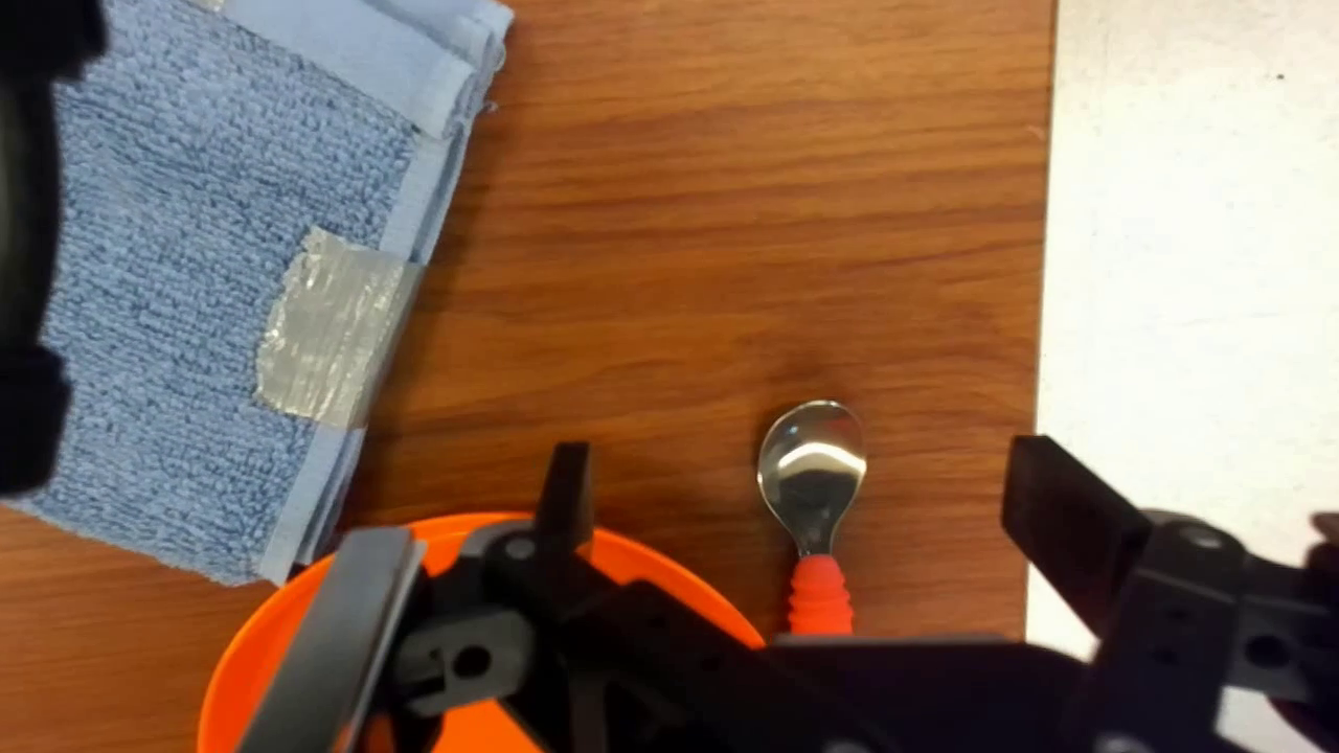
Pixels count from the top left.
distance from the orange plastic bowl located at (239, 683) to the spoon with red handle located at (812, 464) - 18.5 centimetres.
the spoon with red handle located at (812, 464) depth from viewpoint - 22.5 centimetres.
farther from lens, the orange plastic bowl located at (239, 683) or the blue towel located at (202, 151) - The orange plastic bowl.
